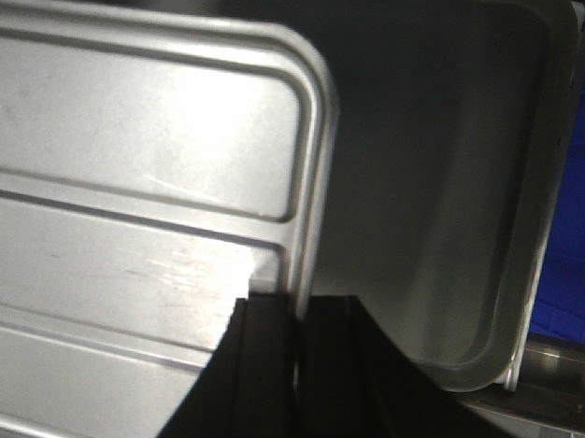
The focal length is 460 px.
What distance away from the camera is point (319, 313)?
0.345 feet

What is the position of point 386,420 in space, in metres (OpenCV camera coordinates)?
(0.014, 0.029, 0.069)

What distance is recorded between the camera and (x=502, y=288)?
28.2cm

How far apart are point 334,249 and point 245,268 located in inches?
7.31

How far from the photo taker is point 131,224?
0.124 metres

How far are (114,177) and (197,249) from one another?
0.096 feet

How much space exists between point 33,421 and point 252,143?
4.51 inches

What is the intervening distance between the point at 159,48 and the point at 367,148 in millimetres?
199

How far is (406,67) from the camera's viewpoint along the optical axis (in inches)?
11.51

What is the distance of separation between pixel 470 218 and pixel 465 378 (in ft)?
0.322

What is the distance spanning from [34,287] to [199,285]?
0.051 metres

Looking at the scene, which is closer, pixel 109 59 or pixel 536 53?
pixel 109 59

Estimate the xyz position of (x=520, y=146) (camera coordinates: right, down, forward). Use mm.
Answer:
(138, -45, 283)

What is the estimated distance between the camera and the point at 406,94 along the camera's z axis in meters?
0.293

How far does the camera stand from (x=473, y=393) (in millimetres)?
280

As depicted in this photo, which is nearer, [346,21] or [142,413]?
[142,413]

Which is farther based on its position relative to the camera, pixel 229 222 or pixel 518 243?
pixel 518 243

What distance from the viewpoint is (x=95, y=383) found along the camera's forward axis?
139mm

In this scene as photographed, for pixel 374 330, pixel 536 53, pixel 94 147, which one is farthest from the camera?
pixel 536 53

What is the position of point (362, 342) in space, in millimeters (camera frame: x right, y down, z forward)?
(14, 24, 91)

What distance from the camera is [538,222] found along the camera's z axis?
262mm

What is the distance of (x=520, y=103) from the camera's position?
0.926ft

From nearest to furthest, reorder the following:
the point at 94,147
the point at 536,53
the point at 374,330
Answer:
the point at 374,330 < the point at 94,147 < the point at 536,53
